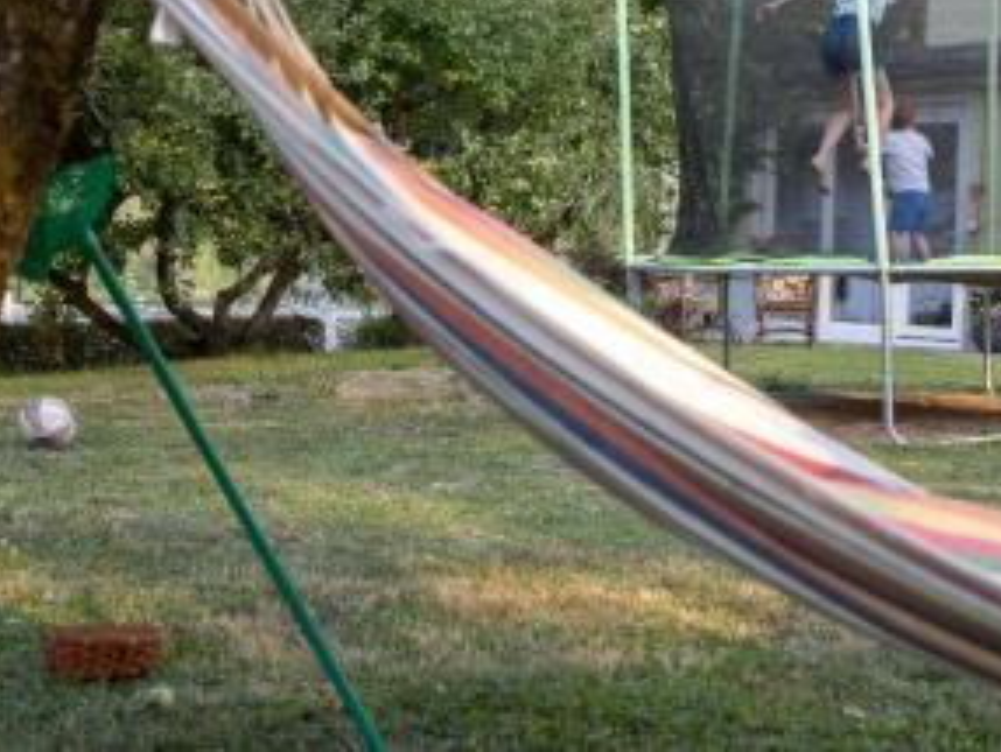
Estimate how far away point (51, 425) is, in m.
7.855
